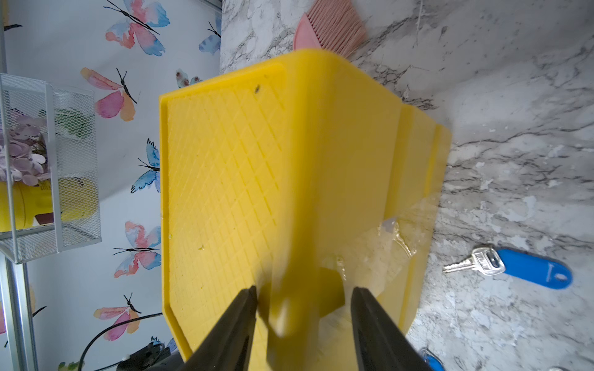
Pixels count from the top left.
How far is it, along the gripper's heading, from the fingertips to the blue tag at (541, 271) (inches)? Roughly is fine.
3 inches ahead.
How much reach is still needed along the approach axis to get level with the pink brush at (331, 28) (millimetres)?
Roughly 312 millimetres.
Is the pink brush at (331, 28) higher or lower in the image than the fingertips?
In the image, the pink brush at (331, 28) appears higher than the fingertips.
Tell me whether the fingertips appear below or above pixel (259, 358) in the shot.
The fingertips appear above pixel (259, 358) in the shot.
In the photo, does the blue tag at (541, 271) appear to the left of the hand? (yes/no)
No.
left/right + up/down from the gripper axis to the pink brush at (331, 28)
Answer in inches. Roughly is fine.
You'd move 2 inches to the right and 6 inches up.
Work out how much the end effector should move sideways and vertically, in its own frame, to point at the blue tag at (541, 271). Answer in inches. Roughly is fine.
The in-plane displacement from the gripper axis to the blue tag at (541, 271) amounts to 8 inches to the right and 2 inches down.
